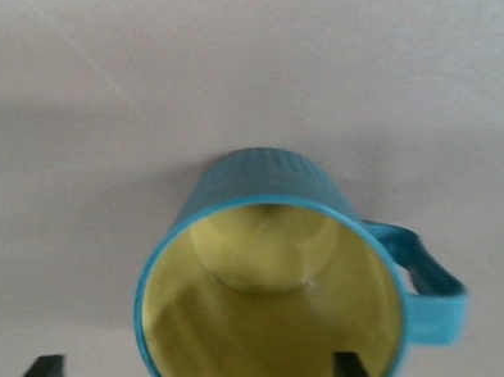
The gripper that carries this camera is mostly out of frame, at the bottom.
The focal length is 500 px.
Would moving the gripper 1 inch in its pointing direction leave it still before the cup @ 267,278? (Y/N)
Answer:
Y
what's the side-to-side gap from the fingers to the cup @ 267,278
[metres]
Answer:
0.029 metres to the right, approximately.
